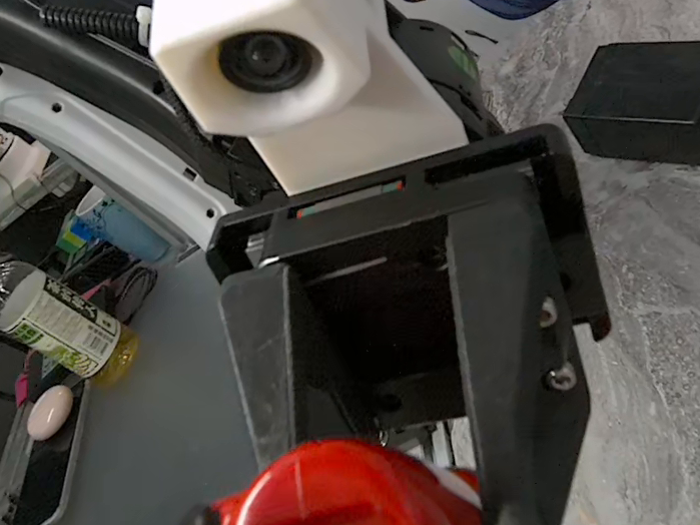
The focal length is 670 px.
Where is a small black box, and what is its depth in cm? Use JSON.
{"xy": [662, 93], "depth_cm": 46.6}
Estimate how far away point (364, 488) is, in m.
0.094
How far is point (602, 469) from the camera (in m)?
0.388
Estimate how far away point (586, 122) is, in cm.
50.3
